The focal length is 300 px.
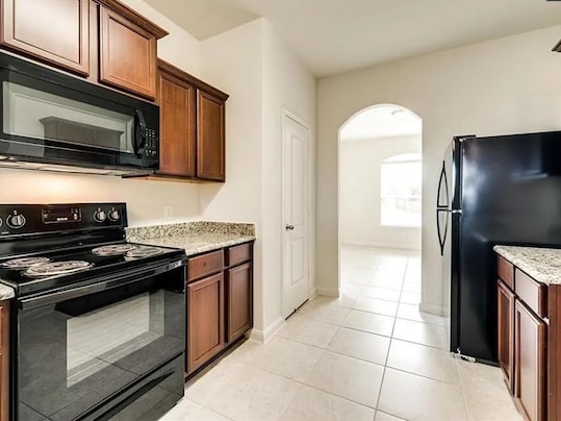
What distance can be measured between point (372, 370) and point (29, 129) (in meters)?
2.48

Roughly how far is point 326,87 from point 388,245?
184 inches

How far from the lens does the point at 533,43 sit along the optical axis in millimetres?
2815

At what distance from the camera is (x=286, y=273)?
3008 mm

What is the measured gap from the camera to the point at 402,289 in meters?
4.01

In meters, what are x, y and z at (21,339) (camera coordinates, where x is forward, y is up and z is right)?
(1.05, -0.48, -0.96)

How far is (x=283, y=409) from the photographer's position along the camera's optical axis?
5.71 feet

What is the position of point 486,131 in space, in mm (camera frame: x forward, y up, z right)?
(2958, 746, 1946)

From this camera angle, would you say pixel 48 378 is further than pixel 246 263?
No

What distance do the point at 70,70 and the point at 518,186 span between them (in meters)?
2.80

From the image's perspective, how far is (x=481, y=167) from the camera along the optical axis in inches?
86.2

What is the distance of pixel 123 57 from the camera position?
5.53ft

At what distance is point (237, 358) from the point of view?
2259 millimetres

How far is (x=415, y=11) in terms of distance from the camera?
2.50 meters

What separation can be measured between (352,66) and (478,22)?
1.17m

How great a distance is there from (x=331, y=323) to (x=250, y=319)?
2.82 feet

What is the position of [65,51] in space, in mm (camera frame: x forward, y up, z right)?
(1420, 792, -1077)

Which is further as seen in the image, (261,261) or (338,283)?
(338,283)

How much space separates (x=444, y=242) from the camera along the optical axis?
308 cm

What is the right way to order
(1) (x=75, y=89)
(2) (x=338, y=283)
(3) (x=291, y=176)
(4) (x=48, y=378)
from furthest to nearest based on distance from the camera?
(2) (x=338, y=283)
(3) (x=291, y=176)
(1) (x=75, y=89)
(4) (x=48, y=378)

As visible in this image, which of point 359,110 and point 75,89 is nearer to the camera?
point 75,89

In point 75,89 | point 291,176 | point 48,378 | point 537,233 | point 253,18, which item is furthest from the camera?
point 291,176

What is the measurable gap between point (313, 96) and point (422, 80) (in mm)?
1172
